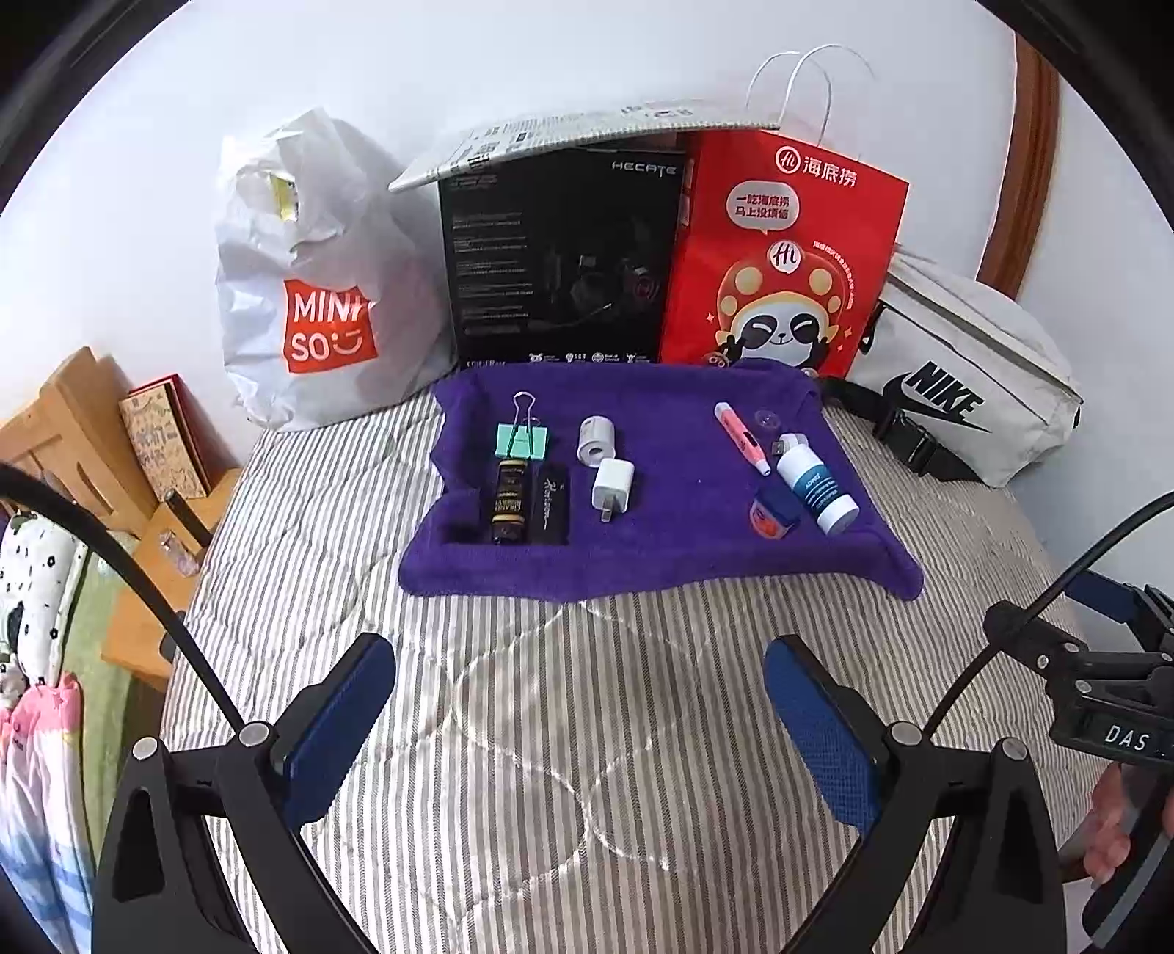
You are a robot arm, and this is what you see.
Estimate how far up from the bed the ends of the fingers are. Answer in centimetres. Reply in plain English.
The fingertips are 14.5 cm off the bed.
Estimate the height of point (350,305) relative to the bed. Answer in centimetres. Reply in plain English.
Measured up from the bed, point (350,305) is at 13.8 cm.
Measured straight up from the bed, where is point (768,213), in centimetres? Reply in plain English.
Measured up from the bed, point (768,213) is at 19.8 cm.
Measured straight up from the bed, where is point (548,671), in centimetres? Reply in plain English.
Measured up from the bed, point (548,671) is at 0.0 cm.
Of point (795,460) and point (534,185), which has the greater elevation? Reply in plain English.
The one that's higher is point (534,185).
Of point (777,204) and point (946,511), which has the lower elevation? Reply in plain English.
Of point (777,204) and point (946,511), point (946,511) is lower.
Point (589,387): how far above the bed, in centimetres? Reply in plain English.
Relative to the bed, the height of point (589,387) is 2.4 cm.
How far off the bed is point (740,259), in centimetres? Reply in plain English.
Measured up from the bed, point (740,259) is at 14.7 cm.
